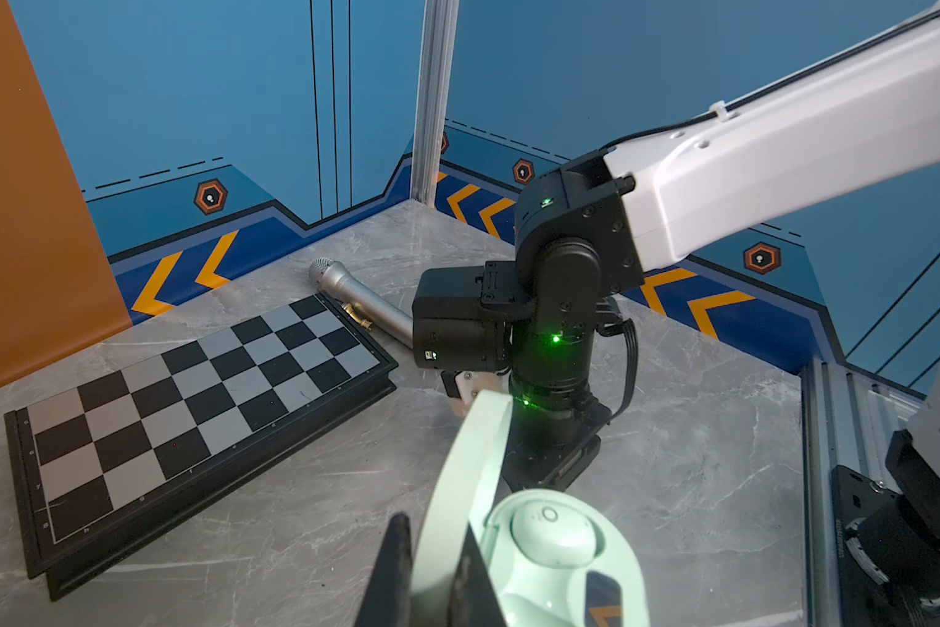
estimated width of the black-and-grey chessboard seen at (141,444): 6 inches
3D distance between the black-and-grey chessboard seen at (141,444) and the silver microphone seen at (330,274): 11 inches
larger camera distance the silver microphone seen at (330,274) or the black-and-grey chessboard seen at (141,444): The silver microphone
